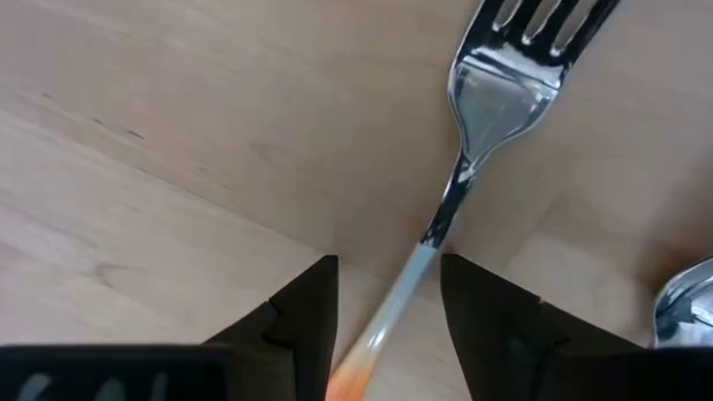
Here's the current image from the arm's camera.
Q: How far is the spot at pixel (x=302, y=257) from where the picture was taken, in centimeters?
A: 12 centimeters
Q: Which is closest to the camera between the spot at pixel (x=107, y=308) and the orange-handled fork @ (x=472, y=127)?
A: the orange-handled fork @ (x=472, y=127)
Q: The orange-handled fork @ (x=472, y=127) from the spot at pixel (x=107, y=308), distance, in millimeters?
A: 139 millimeters
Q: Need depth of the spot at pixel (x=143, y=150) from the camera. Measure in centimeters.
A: 11 centimeters
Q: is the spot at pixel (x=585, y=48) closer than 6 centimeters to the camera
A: no
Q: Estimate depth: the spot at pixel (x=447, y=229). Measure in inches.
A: 4 inches
